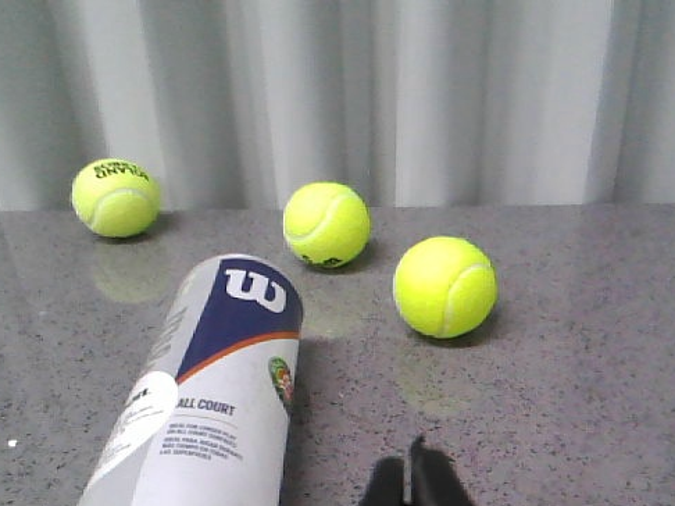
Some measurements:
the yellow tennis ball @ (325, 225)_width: 66 millimetres
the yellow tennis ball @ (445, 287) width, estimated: 66 millimetres
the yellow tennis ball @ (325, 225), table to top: 63 millimetres
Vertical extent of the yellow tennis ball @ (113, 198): 63 millimetres
